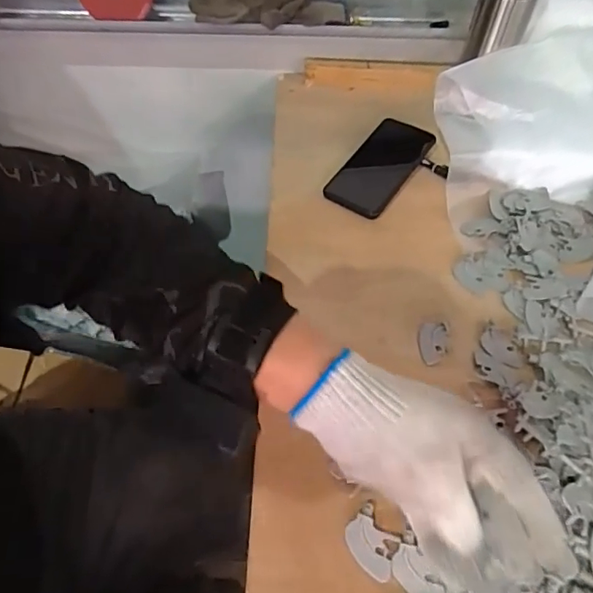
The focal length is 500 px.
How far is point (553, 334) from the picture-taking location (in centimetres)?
50.4

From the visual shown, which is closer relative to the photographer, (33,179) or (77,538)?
(33,179)

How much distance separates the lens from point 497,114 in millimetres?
585

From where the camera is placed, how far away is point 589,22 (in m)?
0.664

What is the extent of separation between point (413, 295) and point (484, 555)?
0.257 metres

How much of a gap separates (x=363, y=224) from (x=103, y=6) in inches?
18.74

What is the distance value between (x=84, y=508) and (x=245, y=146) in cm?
60.8

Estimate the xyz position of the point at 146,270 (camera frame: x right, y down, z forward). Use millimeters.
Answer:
(-97, -18, 324)

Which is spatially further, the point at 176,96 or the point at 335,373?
the point at 176,96

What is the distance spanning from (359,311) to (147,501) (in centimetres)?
27.4

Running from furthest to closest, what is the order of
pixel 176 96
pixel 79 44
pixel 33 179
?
1. pixel 176 96
2. pixel 79 44
3. pixel 33 179

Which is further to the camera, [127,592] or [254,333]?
[127,592]

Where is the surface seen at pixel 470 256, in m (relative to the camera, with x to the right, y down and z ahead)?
(0.190, -0.046, 0.556)

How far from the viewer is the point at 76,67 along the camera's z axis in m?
0.736

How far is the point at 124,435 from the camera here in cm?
51.9

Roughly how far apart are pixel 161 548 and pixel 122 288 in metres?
0.310

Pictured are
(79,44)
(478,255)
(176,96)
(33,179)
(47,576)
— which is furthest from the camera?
(176,96)

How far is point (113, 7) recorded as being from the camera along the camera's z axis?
655 millimetres

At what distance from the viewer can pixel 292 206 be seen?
0.594 meters

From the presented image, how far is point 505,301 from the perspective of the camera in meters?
0.528

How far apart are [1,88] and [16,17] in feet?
0.478

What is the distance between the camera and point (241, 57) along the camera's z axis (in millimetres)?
715

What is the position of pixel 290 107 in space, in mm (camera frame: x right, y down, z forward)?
(-10, -286, 733)
